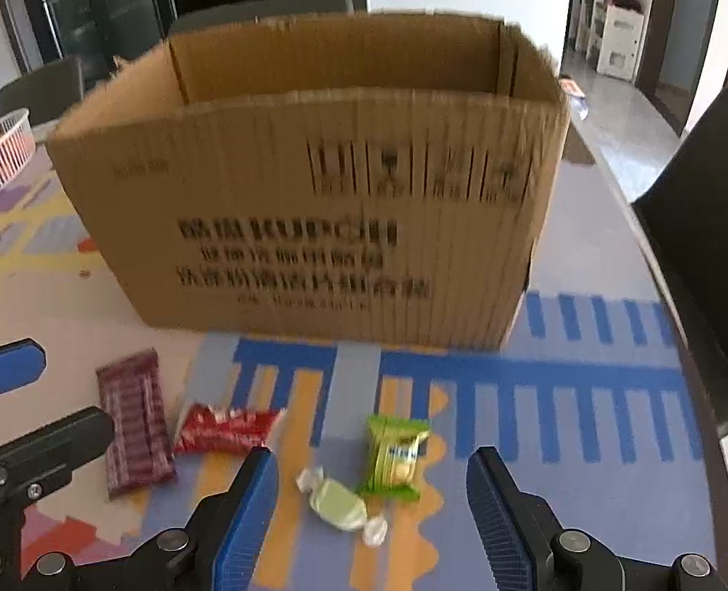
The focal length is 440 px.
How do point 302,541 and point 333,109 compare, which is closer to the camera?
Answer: point 333,109
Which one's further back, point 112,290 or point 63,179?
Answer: point 112,290
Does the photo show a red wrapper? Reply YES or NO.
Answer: YES.
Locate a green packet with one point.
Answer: 395,454
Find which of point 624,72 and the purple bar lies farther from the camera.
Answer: point 624,72
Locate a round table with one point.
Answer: Not found.
